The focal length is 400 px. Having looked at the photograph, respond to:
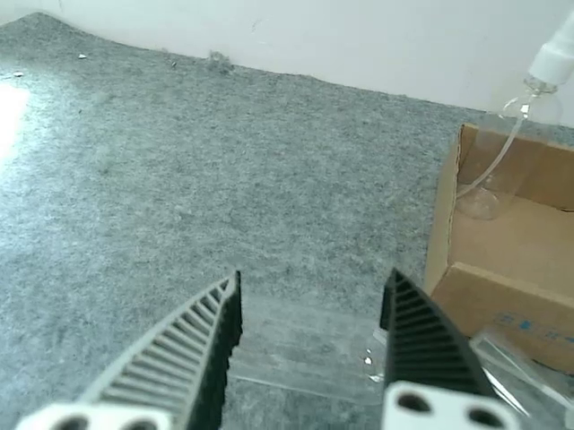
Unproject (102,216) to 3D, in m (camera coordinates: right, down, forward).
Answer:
(-0.132, -0.001, 0.293)

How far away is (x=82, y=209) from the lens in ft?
0.974

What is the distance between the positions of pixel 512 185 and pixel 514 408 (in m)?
0.159

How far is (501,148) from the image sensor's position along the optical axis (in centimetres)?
28.3

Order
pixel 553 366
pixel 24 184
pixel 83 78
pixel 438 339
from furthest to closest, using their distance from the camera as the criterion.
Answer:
pixel 83 78 → pixel 24 184 → pixel 553 366 → pixel 438 339

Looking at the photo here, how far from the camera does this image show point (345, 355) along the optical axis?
228 mm

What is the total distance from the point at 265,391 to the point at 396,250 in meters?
0.136

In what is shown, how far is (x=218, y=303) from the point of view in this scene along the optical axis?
0.353 ft

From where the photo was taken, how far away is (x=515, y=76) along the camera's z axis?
41.0cm

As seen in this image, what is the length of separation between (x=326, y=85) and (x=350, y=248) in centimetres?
24.3

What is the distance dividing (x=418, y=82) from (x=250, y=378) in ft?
1.185

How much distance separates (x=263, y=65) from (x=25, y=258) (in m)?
0.325

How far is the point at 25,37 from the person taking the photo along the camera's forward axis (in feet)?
1.602

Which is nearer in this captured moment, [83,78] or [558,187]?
[558,187]

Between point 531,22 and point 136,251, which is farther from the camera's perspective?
point 531,22

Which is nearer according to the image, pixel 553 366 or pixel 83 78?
pixel 553 366

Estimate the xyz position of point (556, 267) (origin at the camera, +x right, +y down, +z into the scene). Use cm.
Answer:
(19.0, 3.5, 28.4)

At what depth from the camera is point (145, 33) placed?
0.486 metres

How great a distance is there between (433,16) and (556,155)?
0.184m

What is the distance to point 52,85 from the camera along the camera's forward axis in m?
0.420

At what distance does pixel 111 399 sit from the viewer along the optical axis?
77mm

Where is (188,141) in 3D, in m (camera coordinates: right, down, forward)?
(-0.088, -0.069, 0.366)

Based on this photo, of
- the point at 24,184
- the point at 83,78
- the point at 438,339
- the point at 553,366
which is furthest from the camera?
the point at 83,78
